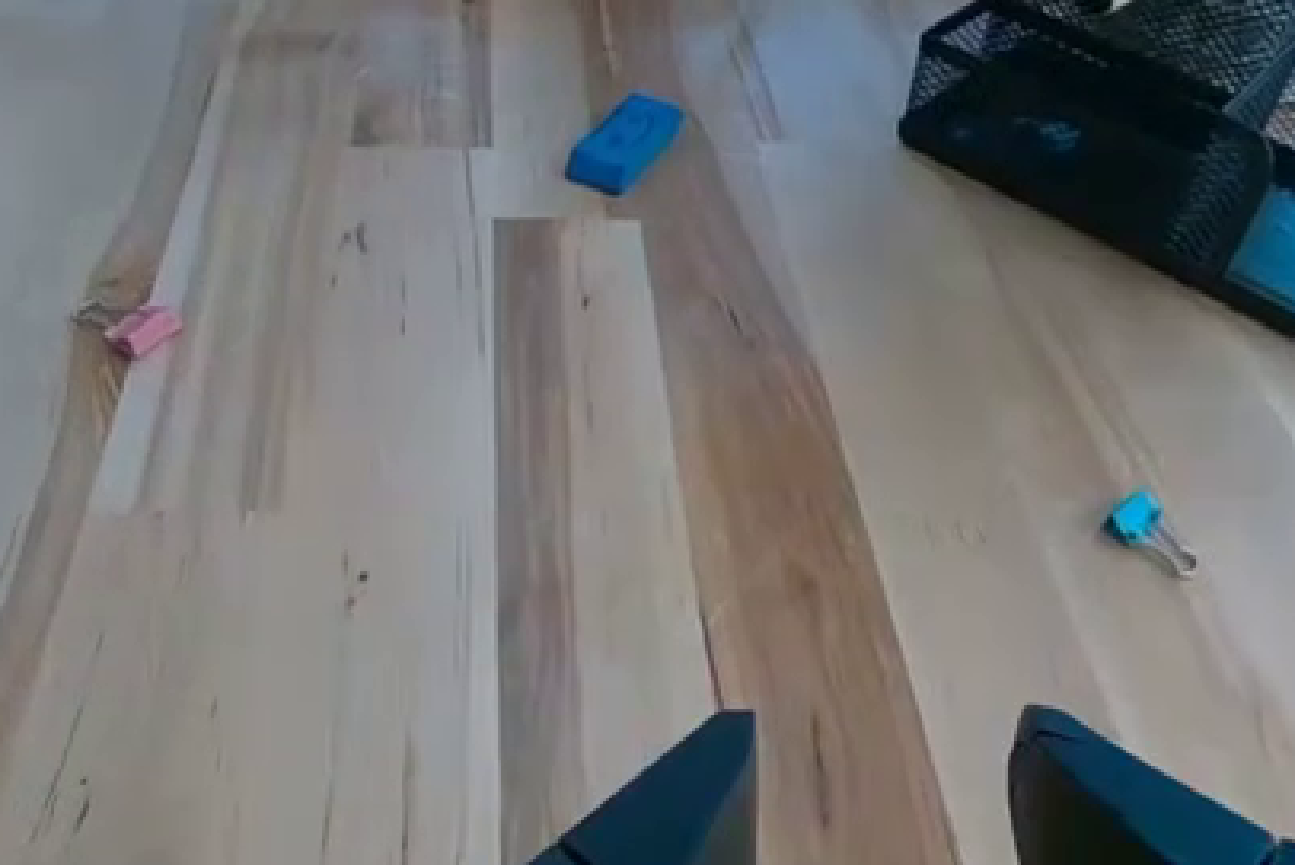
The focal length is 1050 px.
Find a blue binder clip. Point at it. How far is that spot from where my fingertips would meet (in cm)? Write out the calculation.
Where the fingertips would meet: pixel (904, 755), depth ≈ 10.9 cm
Blue binder clip: pixel (1140, 528), depth ≈ 26.3 cm
Forward = object depth - fingertip depth = 26.3 - 10.9 = 15.4 cm
Right of the fingertips ≈ 7.4 cm
Down from the fingertips ≈ -3.1 cm
Distance = sqrt(forward^2 + right^2 + down^2) = sqrt(15.4^2 + 7.4^2 + (-3.1)^2) = 17.4 cm
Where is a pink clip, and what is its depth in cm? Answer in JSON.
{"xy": [138, 333], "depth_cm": 26.2}
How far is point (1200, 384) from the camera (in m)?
0.310
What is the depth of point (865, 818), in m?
0.208
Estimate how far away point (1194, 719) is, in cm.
23.4
